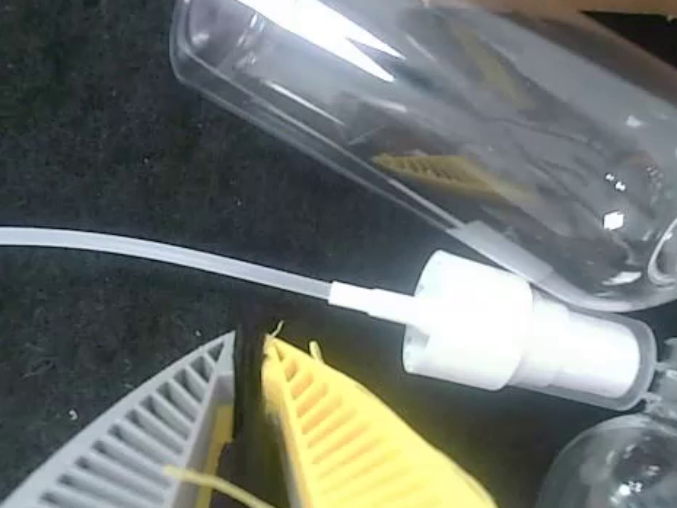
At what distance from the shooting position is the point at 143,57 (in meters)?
0.137

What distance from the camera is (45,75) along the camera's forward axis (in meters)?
0.136

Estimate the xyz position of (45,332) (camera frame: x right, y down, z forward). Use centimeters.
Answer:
(-5.9, 1.6, 13.2)

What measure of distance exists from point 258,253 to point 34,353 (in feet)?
0.163

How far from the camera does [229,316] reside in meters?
0.135

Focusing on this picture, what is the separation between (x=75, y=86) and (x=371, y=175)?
0.064 meters

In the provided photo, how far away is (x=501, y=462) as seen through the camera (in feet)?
0.446

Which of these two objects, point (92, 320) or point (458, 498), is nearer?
point (458, 498)

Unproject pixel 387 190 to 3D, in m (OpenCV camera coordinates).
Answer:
(0.010, -0.013, 0.137)

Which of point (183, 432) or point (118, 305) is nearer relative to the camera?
point (183, 432)

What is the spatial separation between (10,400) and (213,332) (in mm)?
43

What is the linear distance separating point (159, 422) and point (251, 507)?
0.037 meters

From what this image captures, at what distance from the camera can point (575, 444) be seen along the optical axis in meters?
0.134

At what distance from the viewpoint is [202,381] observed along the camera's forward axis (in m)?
0.114

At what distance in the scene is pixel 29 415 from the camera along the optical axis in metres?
0.131

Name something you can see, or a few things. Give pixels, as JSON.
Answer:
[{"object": "uncapped bottle", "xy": [472, 135]}]

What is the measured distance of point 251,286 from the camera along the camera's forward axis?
13.5 cm
